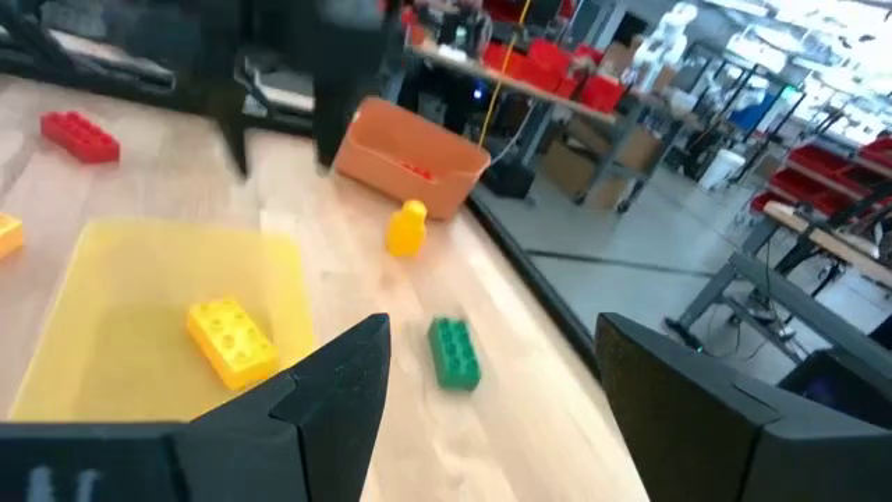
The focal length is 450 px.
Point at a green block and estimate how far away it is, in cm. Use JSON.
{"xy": [456, 363], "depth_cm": 36.0}
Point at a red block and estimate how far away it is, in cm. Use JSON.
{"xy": [66, 127], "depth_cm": 41.2}
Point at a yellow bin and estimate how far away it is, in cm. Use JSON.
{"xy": [119, 368], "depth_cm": 26.8}
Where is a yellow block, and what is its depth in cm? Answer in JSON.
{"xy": [237, 347], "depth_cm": 28.8}
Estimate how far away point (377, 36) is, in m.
0.23
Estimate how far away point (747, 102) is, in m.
4.73
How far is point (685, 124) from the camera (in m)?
3.43
